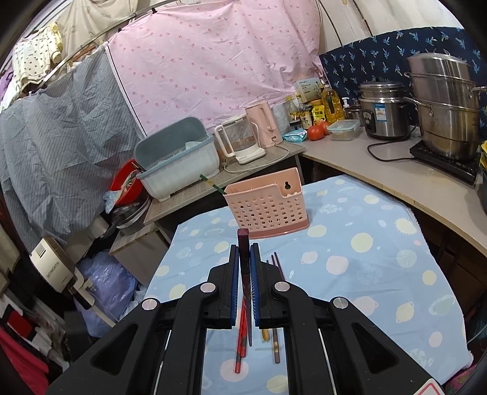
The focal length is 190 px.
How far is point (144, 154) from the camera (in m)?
0.874
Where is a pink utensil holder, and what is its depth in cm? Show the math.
Location: (268, 204)
Edges: (233, 214), (303, 197)
Size in the image = √((303 - 233)² + (214 - 197)²) = 72 px
Actual size ≈ 17.8 cm
Distance = focal length × actual size / size in the image = 190 × 17.8 / 72 = 47.0 cm
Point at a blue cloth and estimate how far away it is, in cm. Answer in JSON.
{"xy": [362, 249], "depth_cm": 33.5}
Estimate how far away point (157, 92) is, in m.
0.832
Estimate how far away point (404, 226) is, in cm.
32.6
